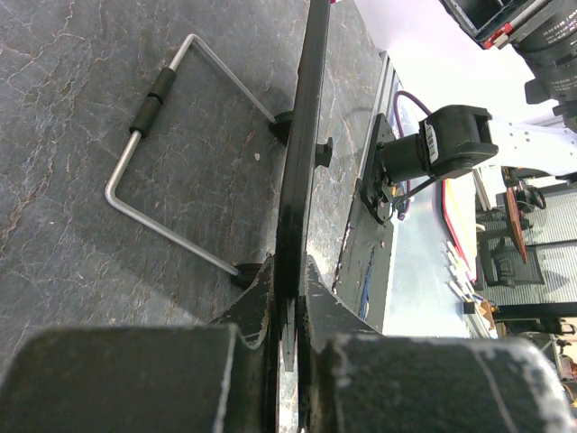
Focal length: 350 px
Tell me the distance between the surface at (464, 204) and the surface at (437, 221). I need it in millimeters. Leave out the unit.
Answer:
259
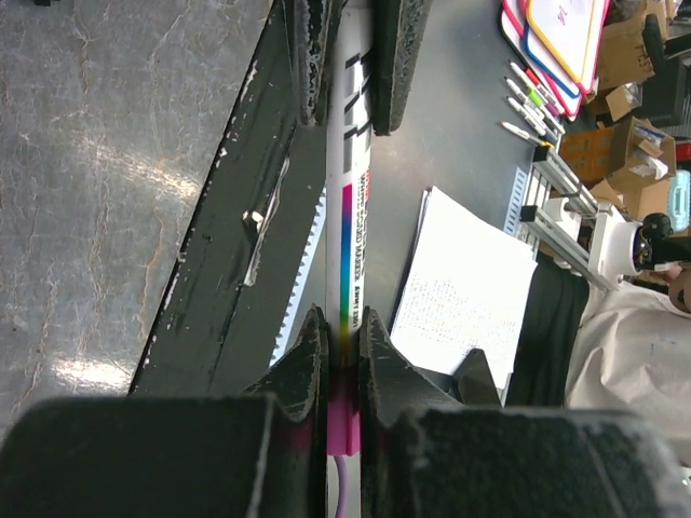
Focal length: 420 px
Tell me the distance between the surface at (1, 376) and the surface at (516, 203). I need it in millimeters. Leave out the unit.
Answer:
692
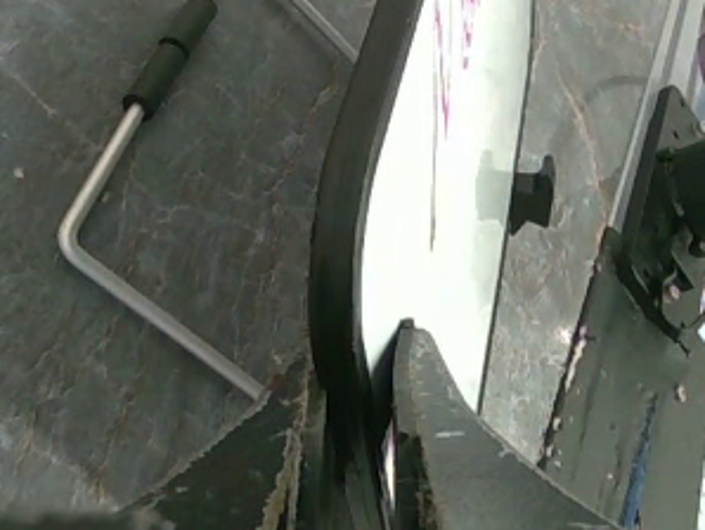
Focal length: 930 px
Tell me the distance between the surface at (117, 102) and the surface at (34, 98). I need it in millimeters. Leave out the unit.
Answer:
27
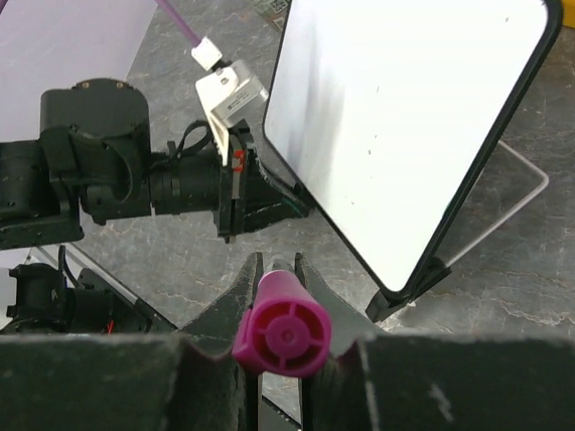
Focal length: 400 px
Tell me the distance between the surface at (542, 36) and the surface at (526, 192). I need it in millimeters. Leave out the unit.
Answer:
162
